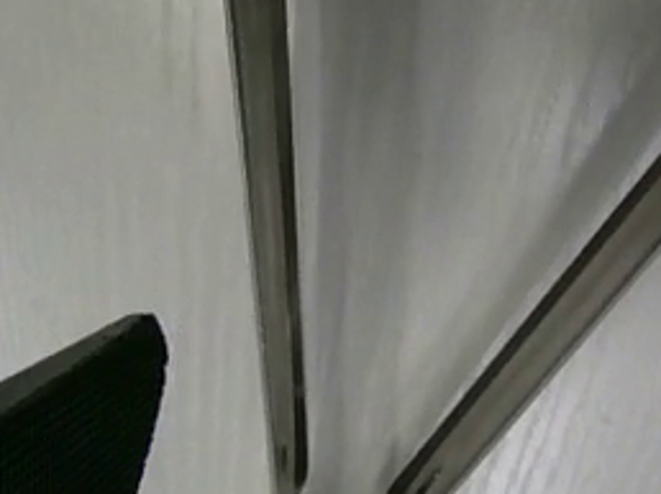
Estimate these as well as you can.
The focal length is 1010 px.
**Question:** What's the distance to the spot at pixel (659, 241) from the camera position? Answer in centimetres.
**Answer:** ~16.8 cm

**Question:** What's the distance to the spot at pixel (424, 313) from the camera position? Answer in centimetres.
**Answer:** ~18.8 cm

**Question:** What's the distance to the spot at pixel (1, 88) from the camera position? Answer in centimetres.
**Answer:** ~17.7 cm

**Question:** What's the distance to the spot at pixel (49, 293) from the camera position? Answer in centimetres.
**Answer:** ~20.4 cm

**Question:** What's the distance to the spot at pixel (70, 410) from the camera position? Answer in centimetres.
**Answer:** ~12.2 cm

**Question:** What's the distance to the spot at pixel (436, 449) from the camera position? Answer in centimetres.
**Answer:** ~20.9 cm

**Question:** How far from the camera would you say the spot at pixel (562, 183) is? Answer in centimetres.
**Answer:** ~16.6 cm

